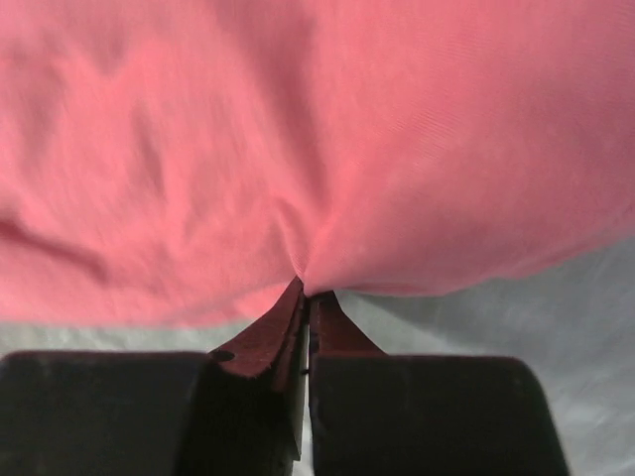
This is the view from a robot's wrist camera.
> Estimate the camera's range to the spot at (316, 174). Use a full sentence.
The estimated depth of the spot at (316, 174) from the camera is 13.4 cm.
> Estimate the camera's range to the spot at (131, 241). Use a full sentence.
The estimated depth of the spot at (131, 241) from the camera is 18.0 cm.
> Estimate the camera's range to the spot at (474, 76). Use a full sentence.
The estimated depth of the spot at (474, 76) from the camera is 10.4 cm.
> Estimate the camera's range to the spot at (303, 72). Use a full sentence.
The estimated depth of the spot at (303, 72) from the camera is 12.1 cm.
